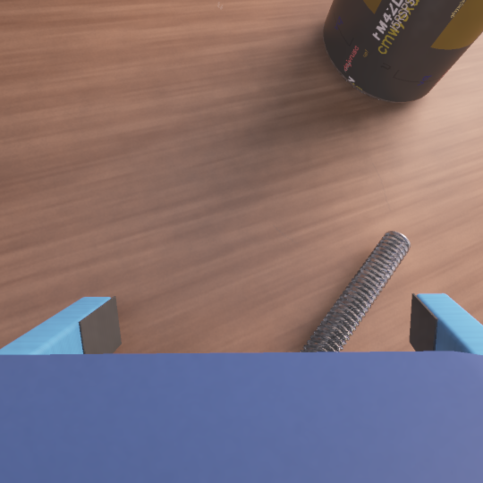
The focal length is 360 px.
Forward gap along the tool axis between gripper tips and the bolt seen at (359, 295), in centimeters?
1.8
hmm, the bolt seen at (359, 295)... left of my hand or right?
right
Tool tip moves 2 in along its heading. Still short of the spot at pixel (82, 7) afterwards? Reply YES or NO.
YES.
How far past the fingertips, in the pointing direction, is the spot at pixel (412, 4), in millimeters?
43
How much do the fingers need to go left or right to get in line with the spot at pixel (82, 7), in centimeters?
left 8.1
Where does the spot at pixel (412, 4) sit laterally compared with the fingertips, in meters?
right 0.053
